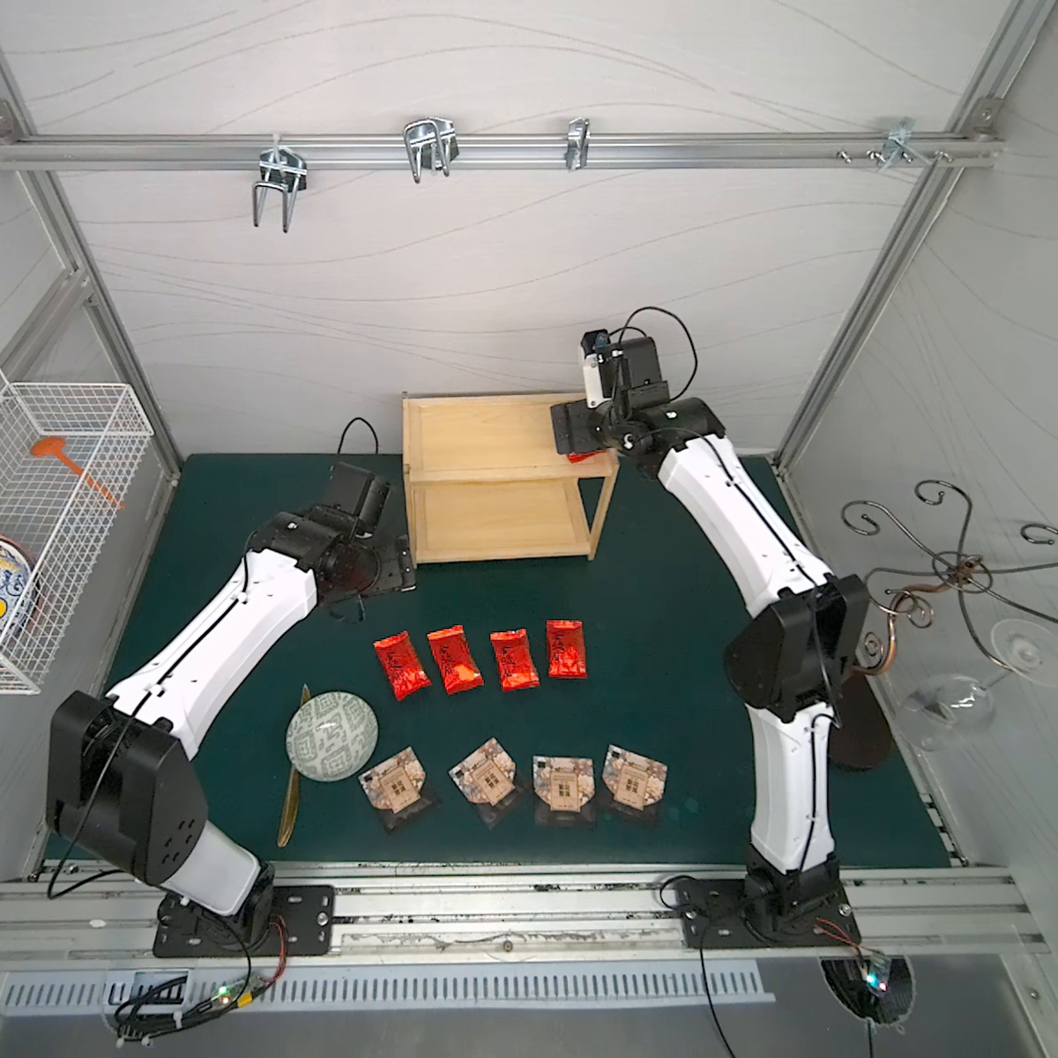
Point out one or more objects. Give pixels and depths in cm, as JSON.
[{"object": "metal clamp hook", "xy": [899, 145], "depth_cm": 78.0}, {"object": "wine glass", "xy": [1025, 651], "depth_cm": 60.0}, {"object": "aluminium top rail", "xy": [469, 151], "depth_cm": 80.0}, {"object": "metal loop hook", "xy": [432, 137], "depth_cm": 77.9}, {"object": "metal scroll glass holder", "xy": [940, 520], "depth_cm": 72.9}, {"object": "metal double hook", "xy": [281, 167], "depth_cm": 79.9}]
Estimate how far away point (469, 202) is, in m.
0.907
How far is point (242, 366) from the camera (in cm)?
109.6
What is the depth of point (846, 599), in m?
0.540
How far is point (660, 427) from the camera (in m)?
0.645
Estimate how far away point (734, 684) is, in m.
0.611
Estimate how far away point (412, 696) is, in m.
0.913
